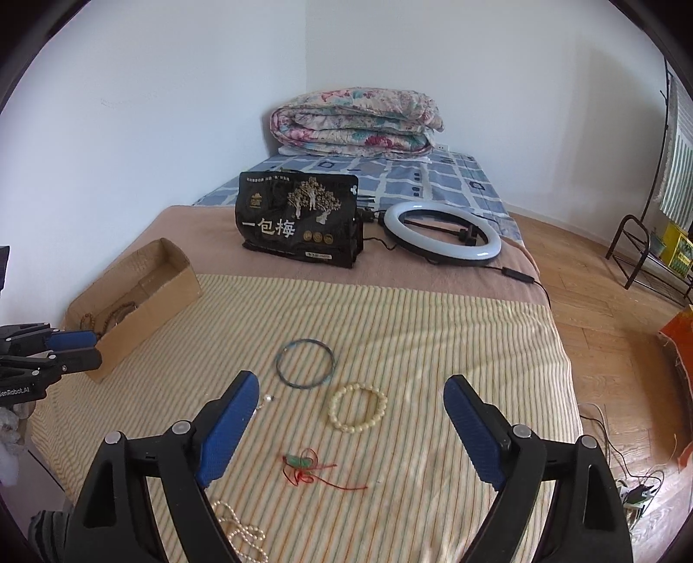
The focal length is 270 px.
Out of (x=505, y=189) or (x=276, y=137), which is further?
(x=505, y=189)

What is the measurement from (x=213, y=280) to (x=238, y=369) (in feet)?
0.645

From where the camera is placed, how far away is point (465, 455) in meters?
0.223

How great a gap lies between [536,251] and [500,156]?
611 millimetres

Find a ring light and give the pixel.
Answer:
(442, 232)

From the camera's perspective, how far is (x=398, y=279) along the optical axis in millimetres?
424

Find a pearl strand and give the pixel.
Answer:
[243,532]

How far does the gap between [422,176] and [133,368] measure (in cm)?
98.1

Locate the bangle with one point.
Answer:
(306, 357)

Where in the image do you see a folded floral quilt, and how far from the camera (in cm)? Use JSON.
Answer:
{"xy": [355, 121], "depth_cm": 93.2}

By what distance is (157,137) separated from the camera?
51.4cm

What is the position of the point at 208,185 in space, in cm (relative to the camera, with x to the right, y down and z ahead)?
(-50.4, -41.5, 80.0)

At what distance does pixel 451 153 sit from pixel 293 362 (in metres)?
1.439

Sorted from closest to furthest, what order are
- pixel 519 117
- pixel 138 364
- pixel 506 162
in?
pixel 138 364
pixel 519 117
pixel 506 162

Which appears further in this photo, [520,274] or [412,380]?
[520,274]

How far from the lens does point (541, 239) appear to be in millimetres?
1206

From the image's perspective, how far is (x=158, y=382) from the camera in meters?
0.276

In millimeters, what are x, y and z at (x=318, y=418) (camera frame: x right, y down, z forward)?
(-32, 123, 260)

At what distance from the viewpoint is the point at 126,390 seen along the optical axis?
10.24 inches

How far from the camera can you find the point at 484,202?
2.402ft

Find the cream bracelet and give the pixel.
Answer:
[357, 412]

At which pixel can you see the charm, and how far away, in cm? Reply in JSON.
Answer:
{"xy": [303, 466], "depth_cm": 22.2}

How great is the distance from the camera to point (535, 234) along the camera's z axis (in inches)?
48.99
